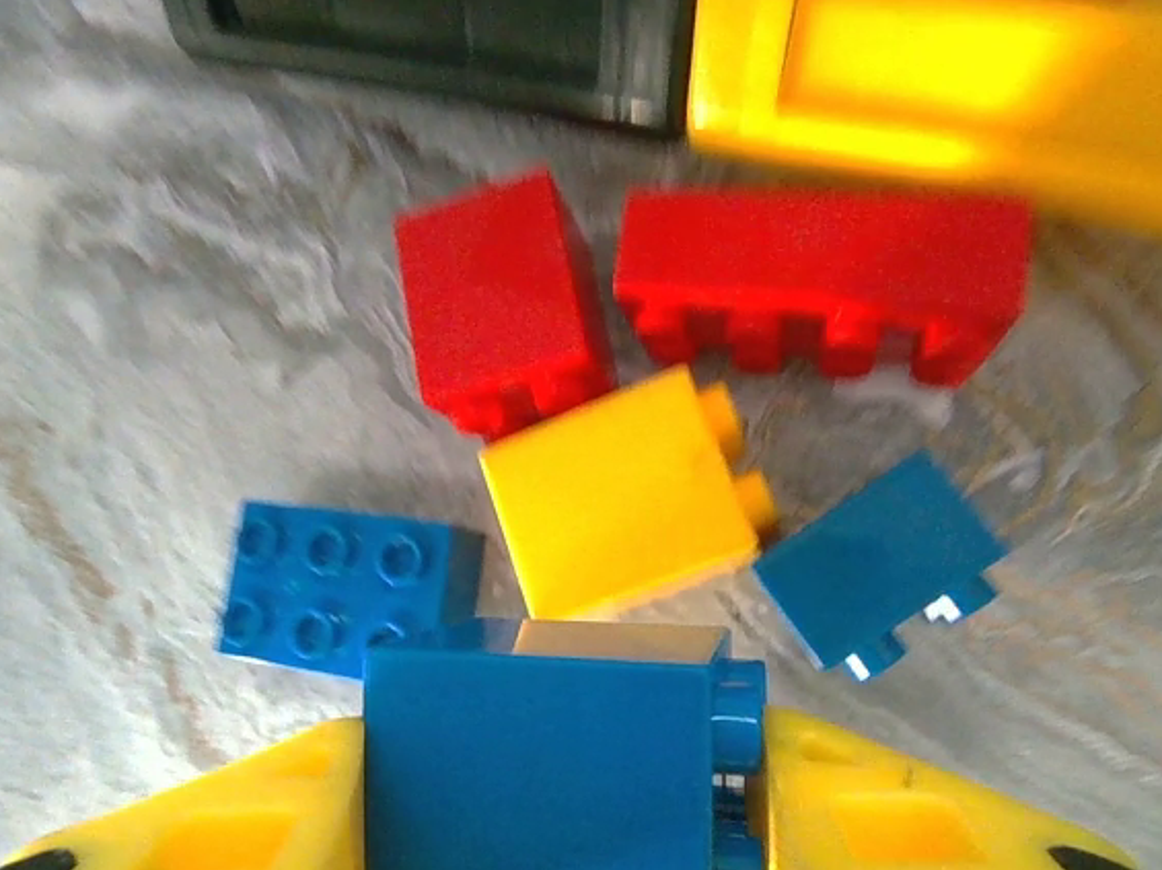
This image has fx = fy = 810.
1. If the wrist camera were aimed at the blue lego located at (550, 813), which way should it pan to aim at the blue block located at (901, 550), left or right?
right
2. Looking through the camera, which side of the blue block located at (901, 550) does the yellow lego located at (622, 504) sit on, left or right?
left
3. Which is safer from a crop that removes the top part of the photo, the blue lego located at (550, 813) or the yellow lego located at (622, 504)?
the blue lego
